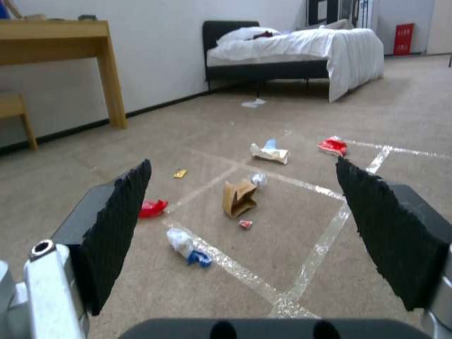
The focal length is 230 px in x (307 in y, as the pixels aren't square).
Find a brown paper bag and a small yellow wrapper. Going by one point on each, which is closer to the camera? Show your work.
Brown paper bag: pixel (237, 200), depth: about 94.3 cm
Small yellow wrapper: pixel (179, 174), depth: about 131.1 cm
Comparison: 94.3 < 131.1
Answer: brown paper bag
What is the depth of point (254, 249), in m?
0.76
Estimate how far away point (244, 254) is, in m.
0.75
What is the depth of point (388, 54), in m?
5.73
